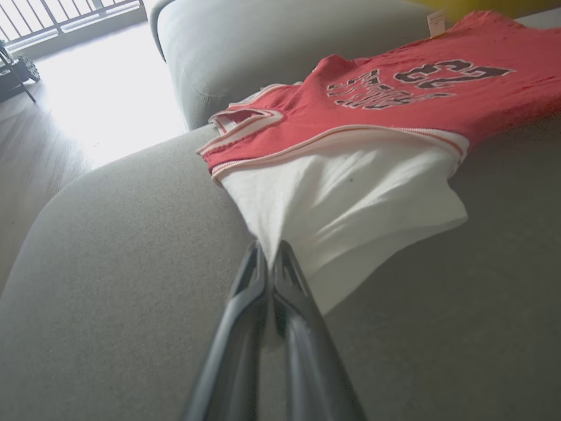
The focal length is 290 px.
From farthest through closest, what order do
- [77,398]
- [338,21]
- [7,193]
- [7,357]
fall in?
[7,193] > [338,21] > [7,357] > [77,398]

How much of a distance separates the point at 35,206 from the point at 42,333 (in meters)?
1.052

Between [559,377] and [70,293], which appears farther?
[70,293]

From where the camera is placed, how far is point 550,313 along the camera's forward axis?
147 millimetres

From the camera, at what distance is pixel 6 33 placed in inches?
108.71

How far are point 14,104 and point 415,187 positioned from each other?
267.8cm

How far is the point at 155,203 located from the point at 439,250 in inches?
9.22

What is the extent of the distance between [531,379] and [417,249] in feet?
0.269

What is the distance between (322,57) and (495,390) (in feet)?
1.813

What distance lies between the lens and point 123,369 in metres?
0.166

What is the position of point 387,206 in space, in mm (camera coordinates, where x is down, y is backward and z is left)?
(-2, -146, -53)

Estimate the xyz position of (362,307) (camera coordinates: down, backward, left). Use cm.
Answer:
(5.5, -16.4, -4.6)

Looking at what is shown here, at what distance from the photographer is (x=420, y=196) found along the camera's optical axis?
155mm

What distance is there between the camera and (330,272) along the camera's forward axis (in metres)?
0.129

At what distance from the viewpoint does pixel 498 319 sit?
14.9 cm

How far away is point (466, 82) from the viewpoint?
275 mm

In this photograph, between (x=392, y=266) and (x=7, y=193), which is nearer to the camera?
(x=392, y=266)

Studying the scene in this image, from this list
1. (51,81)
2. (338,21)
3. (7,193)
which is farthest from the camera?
(51,81)

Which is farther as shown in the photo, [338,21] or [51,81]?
[51,81]

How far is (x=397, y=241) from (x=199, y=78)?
0.550 meters

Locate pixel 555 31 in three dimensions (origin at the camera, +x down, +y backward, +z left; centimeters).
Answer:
(-21.3, -34.5, -32.7)

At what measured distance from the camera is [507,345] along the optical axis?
14.1 cm

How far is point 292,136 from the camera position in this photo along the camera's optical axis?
0.241m
